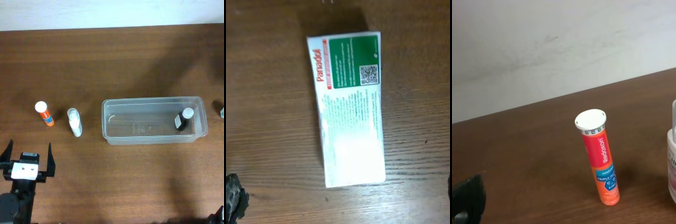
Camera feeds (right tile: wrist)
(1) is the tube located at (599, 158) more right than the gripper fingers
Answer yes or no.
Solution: yes
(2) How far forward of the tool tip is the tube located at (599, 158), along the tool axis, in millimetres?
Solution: 114
